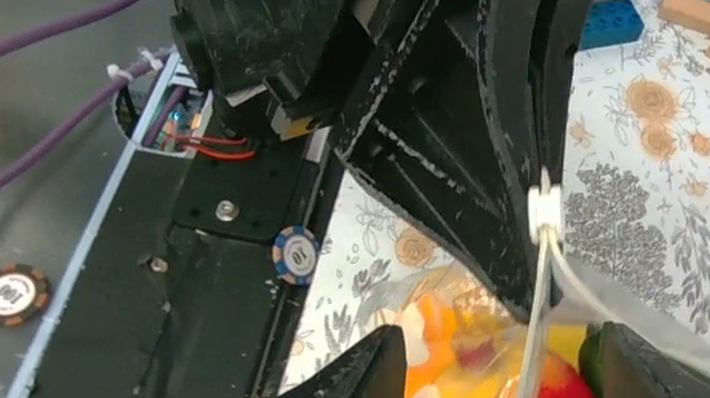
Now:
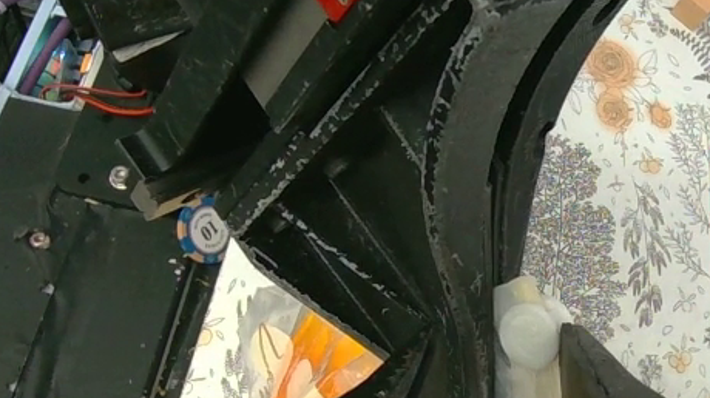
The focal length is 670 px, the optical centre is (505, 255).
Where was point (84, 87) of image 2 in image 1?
[196, 137]
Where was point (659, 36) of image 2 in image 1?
[696, 75]
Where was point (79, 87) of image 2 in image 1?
[192, 137]
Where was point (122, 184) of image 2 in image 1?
[228, 216]
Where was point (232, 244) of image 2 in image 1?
[320, 266]
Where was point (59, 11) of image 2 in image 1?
[178, 75]
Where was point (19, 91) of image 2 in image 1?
[143, 145]
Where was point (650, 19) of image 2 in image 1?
[686, 60]
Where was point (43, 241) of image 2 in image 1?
[162, 266]
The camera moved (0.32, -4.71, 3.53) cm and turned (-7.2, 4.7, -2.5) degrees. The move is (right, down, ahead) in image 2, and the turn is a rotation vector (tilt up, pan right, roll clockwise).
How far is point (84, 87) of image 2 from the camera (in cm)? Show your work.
Same point in image 1: (196, 137)
Lens distortion: small
Corrected for the turn = (196, 137) rotated by (7.2, -4.7, 2.5) degrees = (123, 25)
Disparity in y = 25 − 87 = -62 px
Pixels from centre = 25 − 255 = -230 px
Depth = (focal length × move down − pixels from centre × move ahead) ÷ disparity = (670 × (-4.71) − (-230) × 3.53) ÷ (-62) = (-3155.7 − (-811.9)) ÷ (-62) = -2343.8 ÷ (-62) = 37.8 cm
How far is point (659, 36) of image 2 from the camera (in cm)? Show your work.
Same point in image 1: (696, 75)
Lens distortion: small
Corrected for the turn = (696, 75) rotated by (7.2, -4.7, 2.5) degrees = (654, -6)
Disparity in y = -6 − 36 = -42 px
Pixels from centre = -6 − 255 = -261 px
Depth = (focal length × move down − pixels from centre × move ahead) ÷ disparity = (670 × (-4.71) − (-261) × 3.53) ÷ (-42) = (-3155.7 − (-921.33)) ÷ (-42) = -2234.37 ÷ (-42) = 53.2 cm
